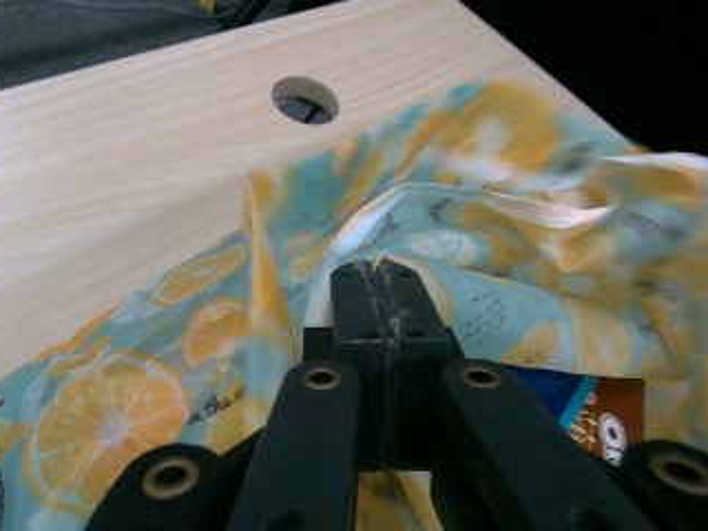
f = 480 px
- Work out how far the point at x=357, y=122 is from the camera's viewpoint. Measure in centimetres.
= 35.0
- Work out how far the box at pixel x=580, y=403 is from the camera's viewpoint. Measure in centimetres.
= 21.2
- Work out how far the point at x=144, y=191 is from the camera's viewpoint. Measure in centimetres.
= 26.4
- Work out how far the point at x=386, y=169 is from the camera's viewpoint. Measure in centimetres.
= 32.5
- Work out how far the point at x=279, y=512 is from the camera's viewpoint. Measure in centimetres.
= 4.8
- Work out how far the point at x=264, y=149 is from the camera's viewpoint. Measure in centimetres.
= 30.8
